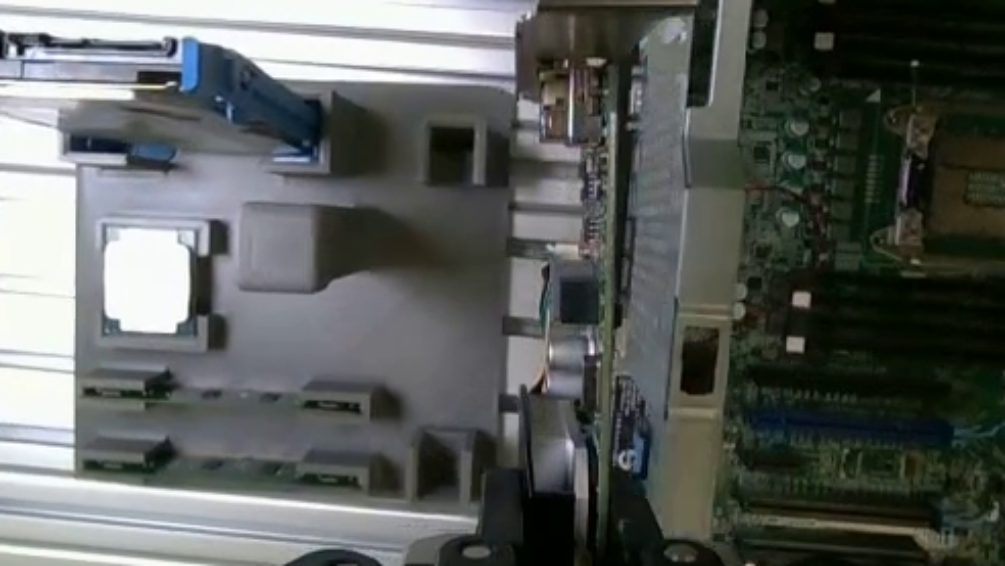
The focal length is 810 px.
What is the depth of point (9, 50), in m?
0.252
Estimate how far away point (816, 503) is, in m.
0.384
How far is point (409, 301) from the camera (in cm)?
40.1
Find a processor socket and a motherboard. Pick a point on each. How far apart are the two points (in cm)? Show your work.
Processor socket: pixel (987, 193), depth ~ 36.8 cm
Motherboard: pixel (938, 411), depth ~ 37.7 cm
Gap across the image ~ 10.4 cm
Depth gap = 37.7 - 36.8 = 0.9 cm
Total distance = sqrt(gap across the image**2 + depth gap**2) = sqrt(10.4**2 + 0.9**2) = 10.4 cm
